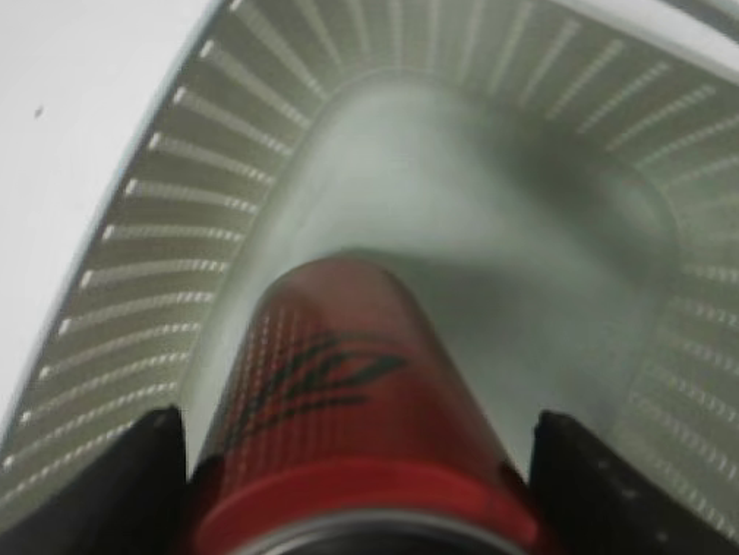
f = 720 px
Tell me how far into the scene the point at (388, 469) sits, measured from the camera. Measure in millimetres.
85 mm
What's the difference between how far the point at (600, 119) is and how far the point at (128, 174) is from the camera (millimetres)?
47 mm
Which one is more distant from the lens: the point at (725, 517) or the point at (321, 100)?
the point at (321, 100)
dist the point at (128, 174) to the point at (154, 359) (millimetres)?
75 mm
